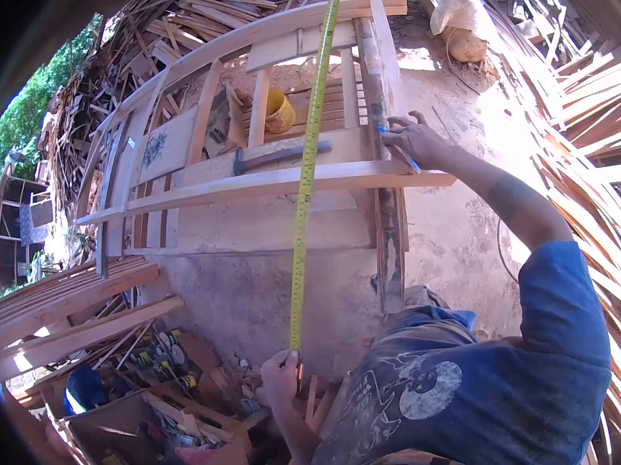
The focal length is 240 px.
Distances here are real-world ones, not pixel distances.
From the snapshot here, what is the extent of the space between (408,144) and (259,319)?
1450 millimetres

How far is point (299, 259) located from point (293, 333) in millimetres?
158

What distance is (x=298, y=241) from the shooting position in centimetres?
38.9

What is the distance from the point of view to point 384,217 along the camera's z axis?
21.53 inches

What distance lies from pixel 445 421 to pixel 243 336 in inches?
64.62

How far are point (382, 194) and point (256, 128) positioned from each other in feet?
1.637

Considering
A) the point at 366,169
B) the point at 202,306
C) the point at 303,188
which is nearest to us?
the point at 303,188

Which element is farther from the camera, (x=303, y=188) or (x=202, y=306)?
(x=202, y=306)

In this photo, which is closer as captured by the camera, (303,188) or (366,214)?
(303,188)

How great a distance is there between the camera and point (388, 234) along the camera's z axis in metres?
0.538

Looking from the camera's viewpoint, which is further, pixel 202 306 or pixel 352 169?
pixel 202 306

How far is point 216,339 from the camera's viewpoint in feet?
5.241

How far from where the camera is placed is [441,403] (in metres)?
0.147

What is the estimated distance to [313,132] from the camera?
0.351m

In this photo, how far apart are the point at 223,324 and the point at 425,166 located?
1695 millimetres

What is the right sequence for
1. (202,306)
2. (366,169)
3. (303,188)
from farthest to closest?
(202,306) > (366,169) > (303,188)

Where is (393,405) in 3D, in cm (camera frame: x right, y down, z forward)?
(8.2, 18.0, 18.8)

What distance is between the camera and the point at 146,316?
6.227 feet

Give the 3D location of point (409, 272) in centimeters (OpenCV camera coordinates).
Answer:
(57.6, 23.5, 130.1)

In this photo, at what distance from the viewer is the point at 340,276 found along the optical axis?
1245 mm

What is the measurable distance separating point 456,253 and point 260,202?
1123mm

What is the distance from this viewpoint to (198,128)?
87.0 centimetres

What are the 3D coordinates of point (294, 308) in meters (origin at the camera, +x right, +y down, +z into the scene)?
(-0.031, 0.137, 0.418)
